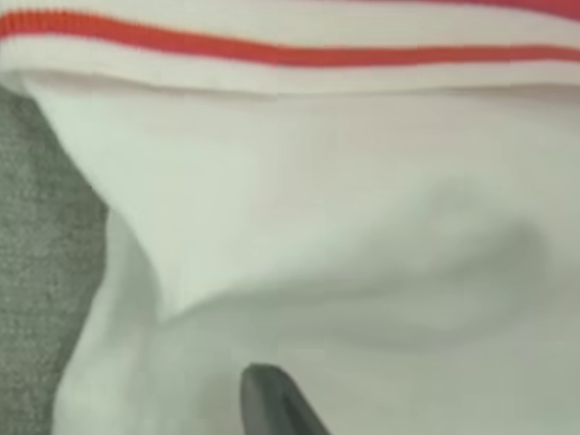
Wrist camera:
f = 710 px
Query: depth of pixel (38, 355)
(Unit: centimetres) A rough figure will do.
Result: About 10 centimetres.
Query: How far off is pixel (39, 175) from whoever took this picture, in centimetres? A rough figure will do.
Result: About 10 centimetres.
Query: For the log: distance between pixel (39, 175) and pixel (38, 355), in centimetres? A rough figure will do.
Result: About 3 centimetres.
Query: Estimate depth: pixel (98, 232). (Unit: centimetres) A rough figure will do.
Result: About 11 centimetres.
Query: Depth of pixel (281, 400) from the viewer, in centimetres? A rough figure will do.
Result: About 9 centimetres.
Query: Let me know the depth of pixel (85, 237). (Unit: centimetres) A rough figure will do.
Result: About 10 centimetres.
